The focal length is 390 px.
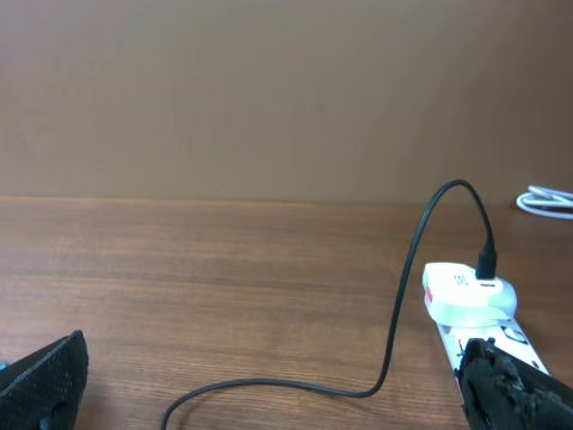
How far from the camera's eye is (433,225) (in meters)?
0.566

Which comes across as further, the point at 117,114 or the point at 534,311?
the point at 117,114

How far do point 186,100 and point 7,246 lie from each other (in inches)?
12.81

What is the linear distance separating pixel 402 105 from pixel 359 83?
2.84 inches

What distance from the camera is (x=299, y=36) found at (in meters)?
0.539

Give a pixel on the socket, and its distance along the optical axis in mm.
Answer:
(469, 298), 328 mm

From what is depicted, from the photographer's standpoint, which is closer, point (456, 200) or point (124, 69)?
point (124, 69)

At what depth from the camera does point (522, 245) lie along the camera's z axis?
0.515 metres

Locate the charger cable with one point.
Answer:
(290,385)

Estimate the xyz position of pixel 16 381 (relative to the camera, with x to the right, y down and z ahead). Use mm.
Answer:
(-49, 30, 68)

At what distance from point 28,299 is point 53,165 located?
318 millimetres

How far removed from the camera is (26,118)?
616 mm

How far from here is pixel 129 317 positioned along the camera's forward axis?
38.7 centimetres

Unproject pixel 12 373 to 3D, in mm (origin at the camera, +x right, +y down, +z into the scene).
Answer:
(-51, 29, 69)

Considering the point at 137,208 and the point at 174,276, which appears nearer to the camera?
the point at 174,276

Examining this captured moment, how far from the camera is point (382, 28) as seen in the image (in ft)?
1.733

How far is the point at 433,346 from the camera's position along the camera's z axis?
13.86 inches

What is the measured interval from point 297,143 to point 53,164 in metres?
0.421

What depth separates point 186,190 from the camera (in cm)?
65.5
